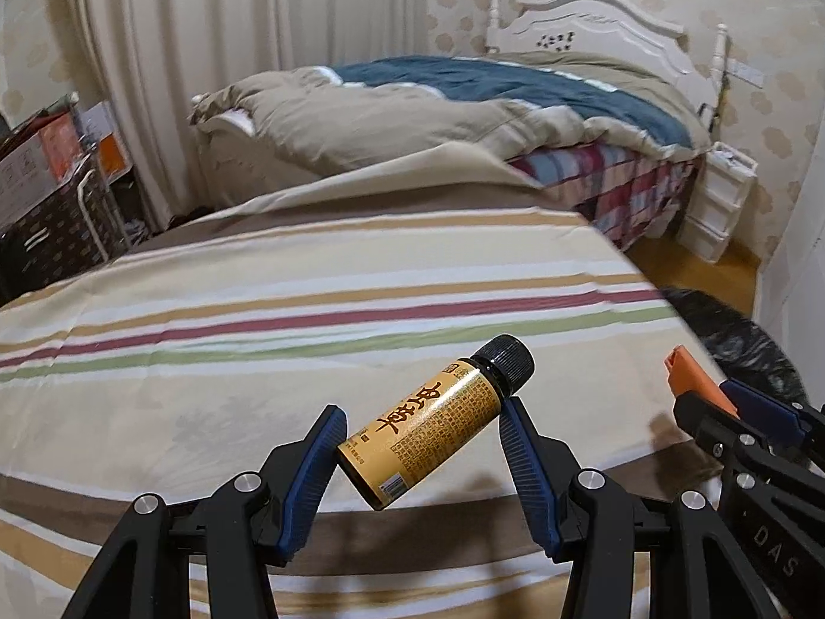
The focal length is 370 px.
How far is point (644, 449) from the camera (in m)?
0.151
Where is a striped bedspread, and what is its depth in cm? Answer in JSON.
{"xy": [163, 372], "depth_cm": 18.5}
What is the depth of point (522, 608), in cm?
10.5
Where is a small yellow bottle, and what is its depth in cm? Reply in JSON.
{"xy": [388, 456], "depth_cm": 9.4}
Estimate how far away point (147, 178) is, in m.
1.266
